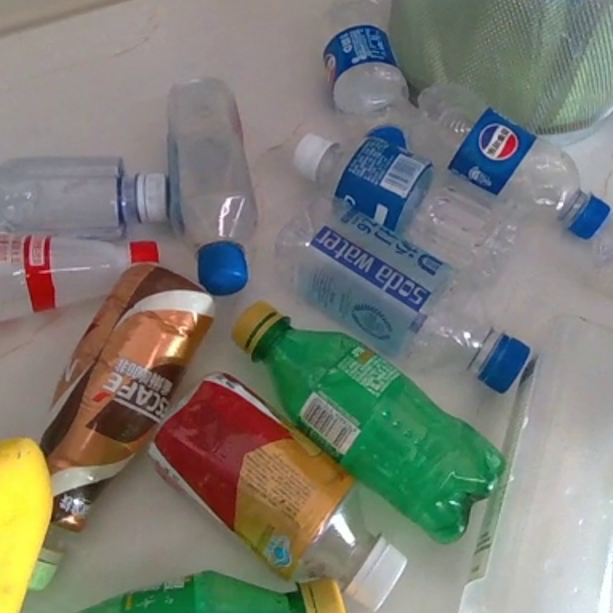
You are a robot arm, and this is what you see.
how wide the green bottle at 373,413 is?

5.5 cm

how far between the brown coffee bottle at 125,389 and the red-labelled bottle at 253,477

7.9 cm

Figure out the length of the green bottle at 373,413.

15.6 cm

